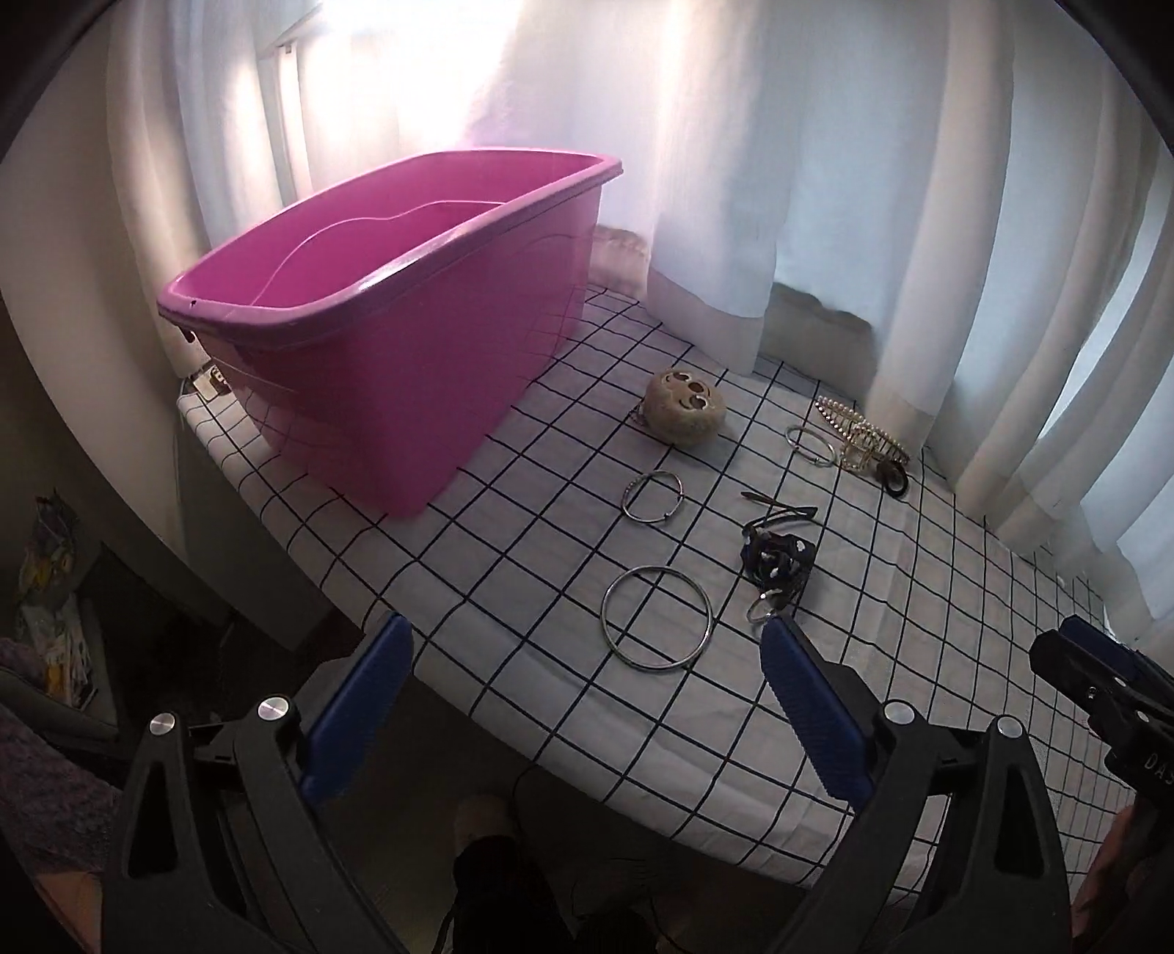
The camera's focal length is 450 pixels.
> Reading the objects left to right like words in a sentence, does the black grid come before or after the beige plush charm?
before
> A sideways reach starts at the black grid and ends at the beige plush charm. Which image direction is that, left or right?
right
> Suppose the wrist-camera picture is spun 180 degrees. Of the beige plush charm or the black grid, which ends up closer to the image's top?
the black grid
